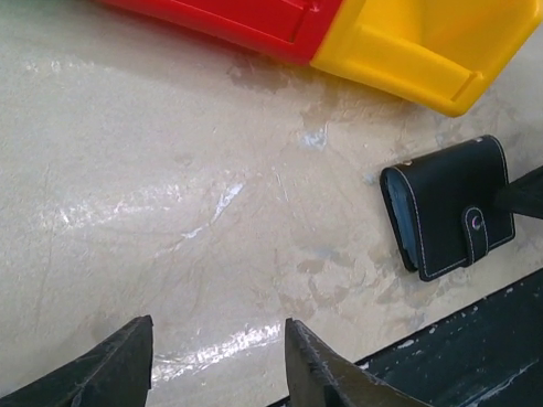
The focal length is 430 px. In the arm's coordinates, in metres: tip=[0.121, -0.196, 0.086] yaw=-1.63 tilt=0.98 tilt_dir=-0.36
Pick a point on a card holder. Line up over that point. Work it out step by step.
Card holder: pixel (438, 193)
Going straight down, the gripper lands at: (161, 316)
Offset right in the image ~ 0.174 m
Offset up in the image ~ 0.075 m
Image right, in the arm's axes = (cos(yaw), sin(yaw)) = (cos(-1.63), sin(-1.63)) = (-0.059, -0.998)
Image up, in the arm's axes = (-sin(yaw), cos(yaw)) = (0.998, -0.059)
Move = offset right * image right + offset up * image up = 0.174 * (-0.059, -0.998) + 0.075 * (0.998, -0.059) = (0.065, -0.178) m
Goal = tip + move = (0.121, -0.196) + (0.065, -0.178) = (0.186, -0.374) m
Length of the move = sqrt(0.065**2 + (-0.178)**2) = 0.189 m
Already lined up (within 0.02 m)? 0.189 >= 0.02, so no
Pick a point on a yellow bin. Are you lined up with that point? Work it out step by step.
Yellow bin: pixel (404, 43)
Going straight down, the gripper lands at: (161, 316)
Offset right in the image ~ 0.120 m
Offset up in the image ~ 0.148 m
Image right, in the arm's axes = (cos(yaw), sin(yaw)) = (cos(-1.63), sin(-1.63)) = (-0.059, -0.998)
Image up, in the arm's axes = (-sin(yaw), cos(yaw)) = (0.998, -0.059)
Move = offset right * image right + offset up * image up = 0.120 * (-0.059, -0.998) + 0.148 * (0.998, -0.059) = (0.141, -0.128) m
Goal = tip + move = (0.121, -0.196) + (0.141, -0.128) = (0.262, -0.324) m
Length of the move = sqrt(0.141**2 + (-0.128)**2) = 0.190 m
Lined up (within 0.02 m)? 0.190 >= 0.02, so no
